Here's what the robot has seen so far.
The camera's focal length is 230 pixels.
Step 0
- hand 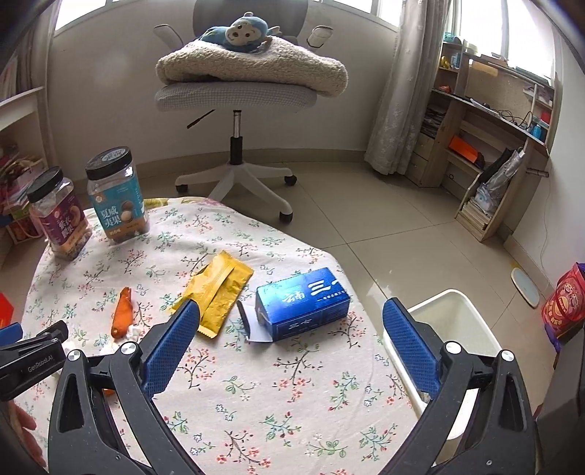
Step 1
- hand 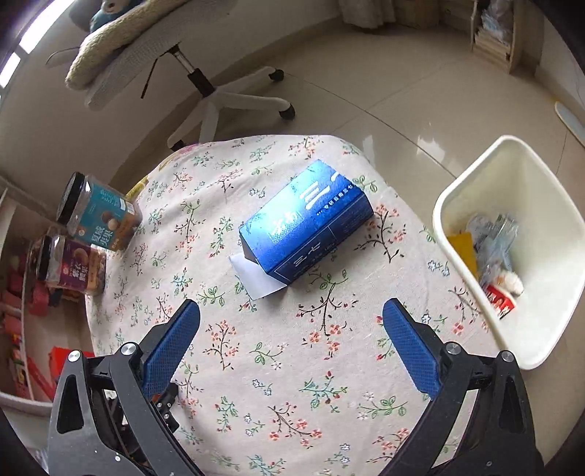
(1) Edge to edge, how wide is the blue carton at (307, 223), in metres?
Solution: 0.072 m
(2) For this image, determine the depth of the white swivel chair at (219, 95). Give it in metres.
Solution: 0.643 m
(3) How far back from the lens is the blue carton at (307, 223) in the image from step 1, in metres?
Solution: 0.186 m
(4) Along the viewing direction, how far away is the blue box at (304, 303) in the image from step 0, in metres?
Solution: 0.260 m
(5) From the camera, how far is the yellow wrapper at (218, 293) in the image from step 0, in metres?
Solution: 0.282 m
